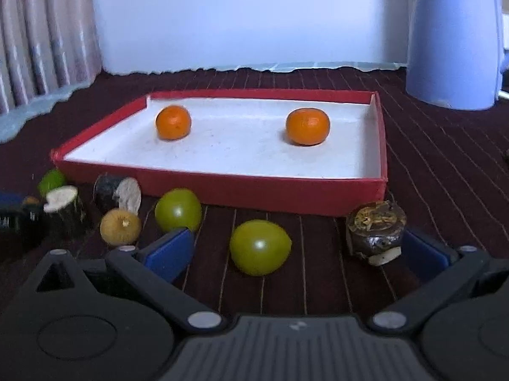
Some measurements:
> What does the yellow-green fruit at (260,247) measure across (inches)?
1.3 inches
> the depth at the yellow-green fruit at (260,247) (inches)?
6.5 inches
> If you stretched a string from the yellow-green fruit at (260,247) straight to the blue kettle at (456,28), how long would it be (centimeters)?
38.6 centimeters
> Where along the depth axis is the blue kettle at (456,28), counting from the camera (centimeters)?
37.2 centimeters
